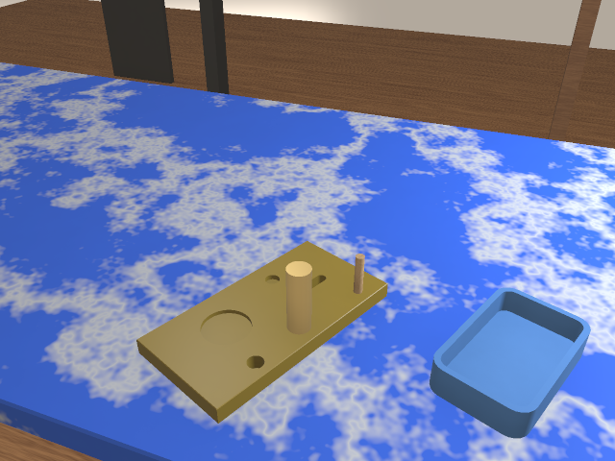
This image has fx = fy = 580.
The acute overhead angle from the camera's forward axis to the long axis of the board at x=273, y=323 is 43°.
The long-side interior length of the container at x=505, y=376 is 11.6 cm.
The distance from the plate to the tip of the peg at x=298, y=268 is 5.9 cm.
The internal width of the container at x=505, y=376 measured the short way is 6.9 cm.
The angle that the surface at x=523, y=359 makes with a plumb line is 90°.
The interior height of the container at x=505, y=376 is 2.2 cm.
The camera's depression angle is 33°.
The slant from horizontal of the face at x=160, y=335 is 0°.
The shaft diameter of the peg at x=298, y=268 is 2.0 cm.
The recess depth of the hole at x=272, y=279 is 0.5 cm.
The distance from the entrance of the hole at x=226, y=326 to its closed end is 0.4 cm.
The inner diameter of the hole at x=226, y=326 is 4.2 cm.
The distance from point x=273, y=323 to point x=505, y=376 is 18.8 cm.
